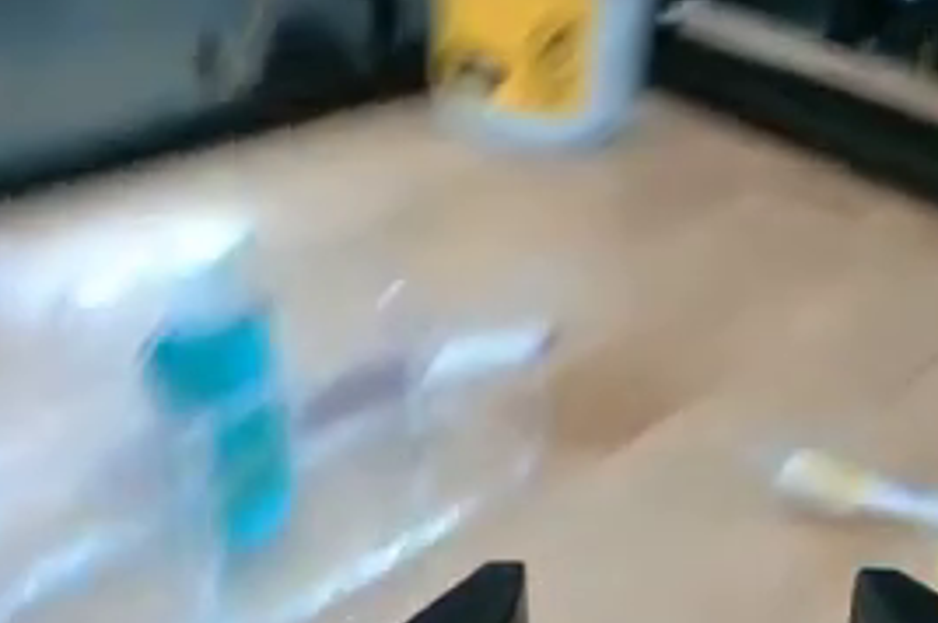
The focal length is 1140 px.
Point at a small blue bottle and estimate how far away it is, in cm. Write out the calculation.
Pixel: (208, 358)
Edge pixels: (188, 282), (273, 538)
Size in pixels = sqrt((273 - 188)**2 + (538 - 282)**2) = 270 px
Physical size ~ 7.5 cm
Distance = focal length * physical size / size in pixels = 1140 * 7.5 / 270 = 31.7 cm
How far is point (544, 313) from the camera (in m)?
0.47
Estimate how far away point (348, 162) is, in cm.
56.5
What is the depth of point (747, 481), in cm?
39.0
